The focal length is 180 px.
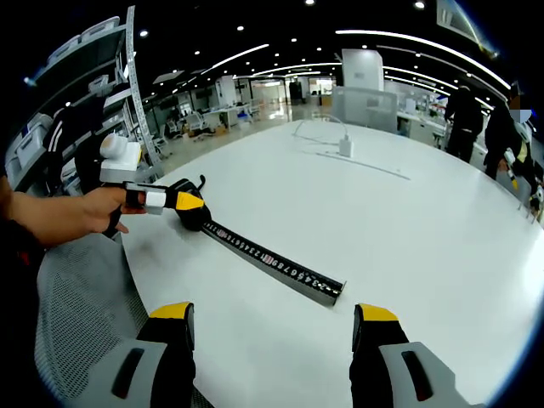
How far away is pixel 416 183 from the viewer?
1.190 feet

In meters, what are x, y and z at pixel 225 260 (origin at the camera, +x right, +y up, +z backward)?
(-0.071, -0.066, -0.250)

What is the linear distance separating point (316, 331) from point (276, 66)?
657.8 centimetres

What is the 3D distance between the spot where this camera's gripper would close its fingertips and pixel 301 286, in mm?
81

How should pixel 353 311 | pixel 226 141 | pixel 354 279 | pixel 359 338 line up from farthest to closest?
pixel 226 141 > pixel 354 279 > pixel 353 311 > pixel 359 338

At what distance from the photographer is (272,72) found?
4.608 metres

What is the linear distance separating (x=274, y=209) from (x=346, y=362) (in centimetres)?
27.1

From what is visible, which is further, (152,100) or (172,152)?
(152,100)

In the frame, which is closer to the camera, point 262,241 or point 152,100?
point 262,241

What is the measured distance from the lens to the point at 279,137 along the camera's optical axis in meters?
0.743

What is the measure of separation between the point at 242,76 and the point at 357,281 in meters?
6.402

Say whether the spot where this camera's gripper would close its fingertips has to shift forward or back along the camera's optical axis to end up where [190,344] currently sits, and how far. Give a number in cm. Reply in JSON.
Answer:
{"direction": "back", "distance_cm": 5.9}

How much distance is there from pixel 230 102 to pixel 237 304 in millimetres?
5911

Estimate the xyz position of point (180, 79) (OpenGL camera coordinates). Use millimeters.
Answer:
(-2838, 4111, -3718)

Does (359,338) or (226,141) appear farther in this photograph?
(226,141)

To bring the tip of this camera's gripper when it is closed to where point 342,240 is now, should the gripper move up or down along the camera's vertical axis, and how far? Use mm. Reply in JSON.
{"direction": "up", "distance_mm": 25}

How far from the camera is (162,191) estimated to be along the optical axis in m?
0.229

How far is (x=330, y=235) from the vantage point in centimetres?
26.7

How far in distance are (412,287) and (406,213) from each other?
164 mm

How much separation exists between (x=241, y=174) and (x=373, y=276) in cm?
39.2

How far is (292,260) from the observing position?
0.238m

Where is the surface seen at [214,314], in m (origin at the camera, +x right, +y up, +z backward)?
(-0.072, -0.119, -0.185)

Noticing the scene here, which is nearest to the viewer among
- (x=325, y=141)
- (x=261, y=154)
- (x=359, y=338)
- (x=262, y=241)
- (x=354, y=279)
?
(x=359, y=338)

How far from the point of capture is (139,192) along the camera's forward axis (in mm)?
206

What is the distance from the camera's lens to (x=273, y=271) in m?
0.221

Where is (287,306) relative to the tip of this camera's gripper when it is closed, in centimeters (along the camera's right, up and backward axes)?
(1.1, -4.2, -6.2)

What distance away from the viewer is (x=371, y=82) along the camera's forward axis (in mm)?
3133
